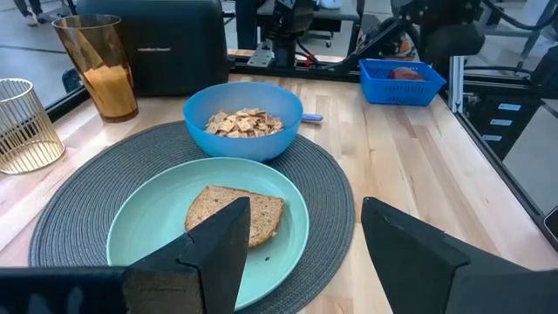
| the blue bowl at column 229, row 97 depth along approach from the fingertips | 0.389 m |
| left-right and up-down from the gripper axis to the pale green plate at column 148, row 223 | Left by 0.155 m; down by 0.114 m |
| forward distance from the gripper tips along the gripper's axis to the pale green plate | 0.167 m |
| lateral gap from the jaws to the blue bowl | Left by 0.099 m |
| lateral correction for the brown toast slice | Left |
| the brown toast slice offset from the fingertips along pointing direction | 0.200 m |
